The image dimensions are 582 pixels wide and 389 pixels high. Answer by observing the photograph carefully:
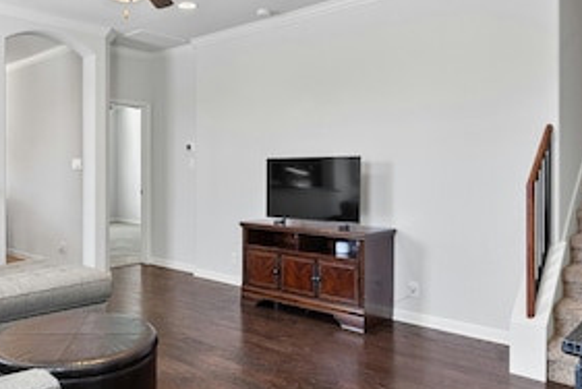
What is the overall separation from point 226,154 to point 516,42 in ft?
9.77

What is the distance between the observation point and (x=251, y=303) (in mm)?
5123

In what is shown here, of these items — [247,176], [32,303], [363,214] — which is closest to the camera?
[32,303]

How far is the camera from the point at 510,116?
167 inches

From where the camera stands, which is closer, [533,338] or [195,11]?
[533,338]

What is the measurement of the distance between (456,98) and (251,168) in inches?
85.4

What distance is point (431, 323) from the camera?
4.60 m

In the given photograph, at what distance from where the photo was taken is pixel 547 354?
11.7ft

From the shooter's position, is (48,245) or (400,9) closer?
(400,9)

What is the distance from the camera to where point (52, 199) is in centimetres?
657

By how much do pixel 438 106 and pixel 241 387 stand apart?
265 centimetres

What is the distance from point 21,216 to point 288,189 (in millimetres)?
4188

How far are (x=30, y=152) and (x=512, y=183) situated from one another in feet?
18.8

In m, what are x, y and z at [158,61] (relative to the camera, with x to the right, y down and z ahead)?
(-1.67, -1.65, 6.71)

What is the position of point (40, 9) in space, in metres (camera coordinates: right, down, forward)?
(-2.24, -1.66, 4.66)

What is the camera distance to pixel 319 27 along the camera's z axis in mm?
5204

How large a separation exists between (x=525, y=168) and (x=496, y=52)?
2.78ft

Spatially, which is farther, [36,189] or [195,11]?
[36,189]

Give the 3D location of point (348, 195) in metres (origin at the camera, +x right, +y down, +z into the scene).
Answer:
(0.43, 0.00, 4.76)

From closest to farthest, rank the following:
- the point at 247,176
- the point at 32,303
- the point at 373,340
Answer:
the point at 32,303
the point at 373,340
the point at 247,176

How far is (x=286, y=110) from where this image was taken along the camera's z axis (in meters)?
5.48

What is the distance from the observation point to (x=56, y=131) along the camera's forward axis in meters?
6.48

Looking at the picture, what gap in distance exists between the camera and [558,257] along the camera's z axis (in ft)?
13.1
